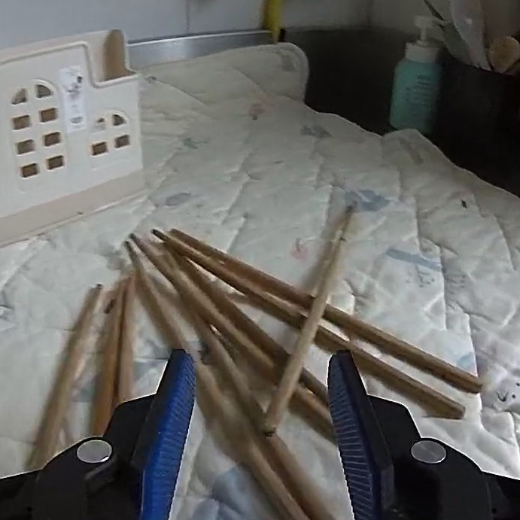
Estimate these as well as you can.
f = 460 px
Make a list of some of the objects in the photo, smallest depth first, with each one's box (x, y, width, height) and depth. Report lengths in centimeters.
wooden chopstick: [262, 207, 92, 228], 20.2 cm
wooden chopstick: [90, 277, 37, 159], 20.8 cm
wooden chopstick: [168, 237, 297, 182], 21.1 cm
wooden chopstick: [115, 272, 20, 131], 21.8 cm
wooden chopstick: [168, 230, 314, 164], 23.6 cm
wooden chopstick: [169, 251, 164, 185], 24.1 cm
teal pump bottle: [390, 17, 52, 117], 55.5 cm

